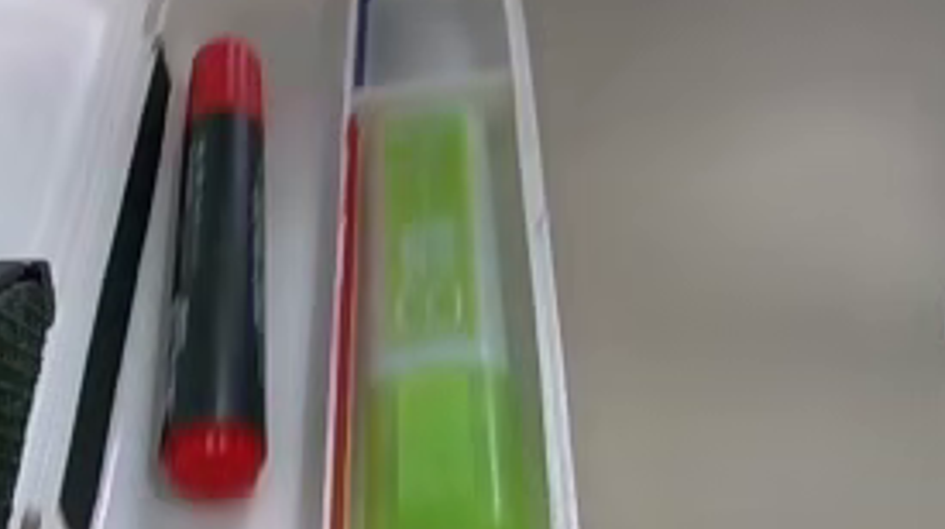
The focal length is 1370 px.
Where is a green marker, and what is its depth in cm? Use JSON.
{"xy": [438, 431], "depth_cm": 22.8}
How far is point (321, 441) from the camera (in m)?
0.247
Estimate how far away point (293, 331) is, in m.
0.265
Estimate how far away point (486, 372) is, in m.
0.236
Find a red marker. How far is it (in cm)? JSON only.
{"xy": [218, 307], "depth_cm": 25.3}
